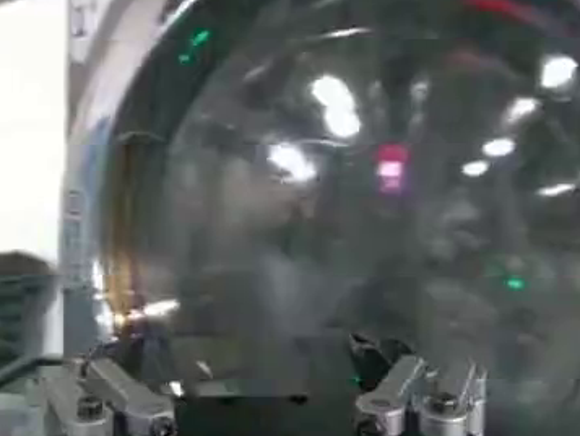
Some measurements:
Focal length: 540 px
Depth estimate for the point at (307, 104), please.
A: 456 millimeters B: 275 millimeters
A: 456 millimeters
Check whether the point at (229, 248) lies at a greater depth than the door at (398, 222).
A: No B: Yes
B: Yes
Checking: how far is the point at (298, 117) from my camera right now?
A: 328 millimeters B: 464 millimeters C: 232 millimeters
B: 464 millimeters
